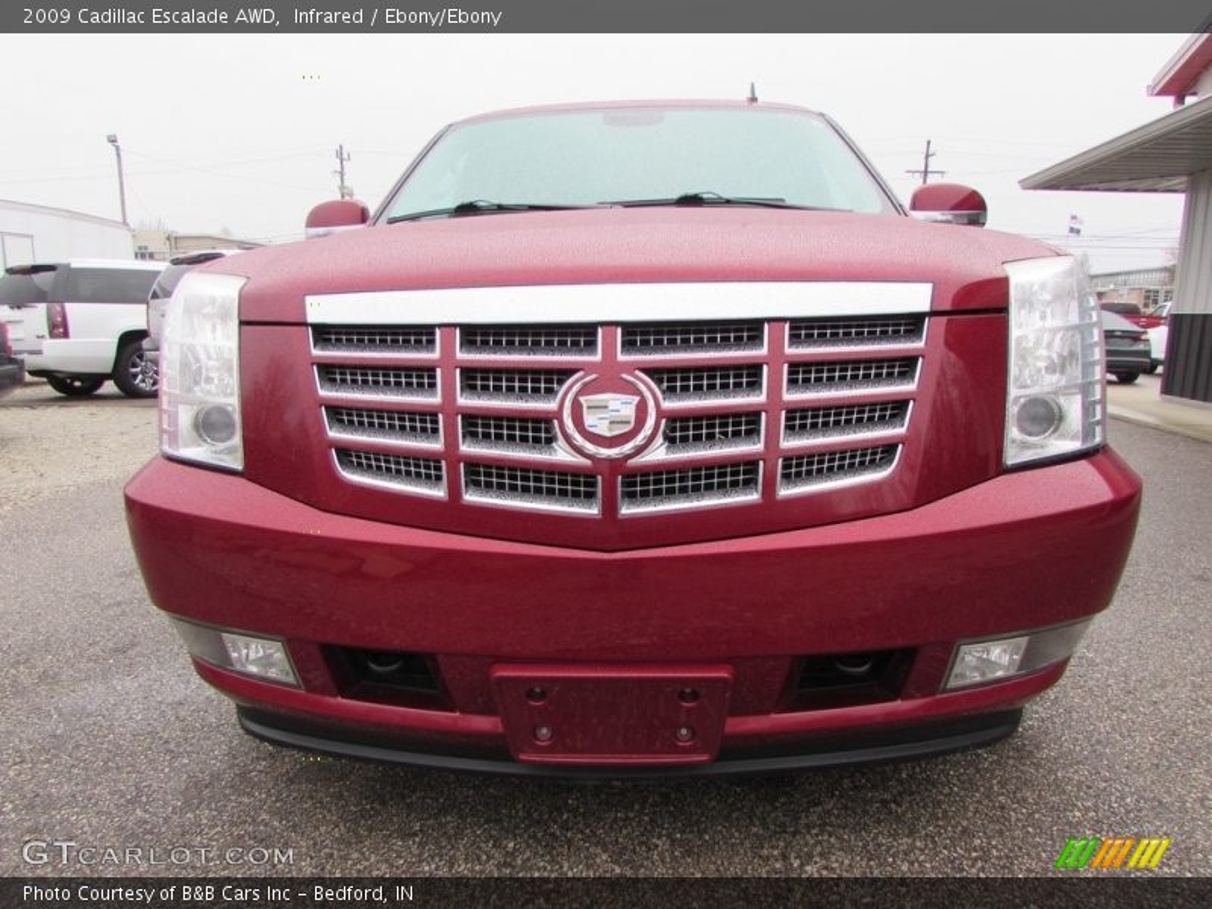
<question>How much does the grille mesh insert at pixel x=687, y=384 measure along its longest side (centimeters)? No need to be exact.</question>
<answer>106 centimeters.</answer>
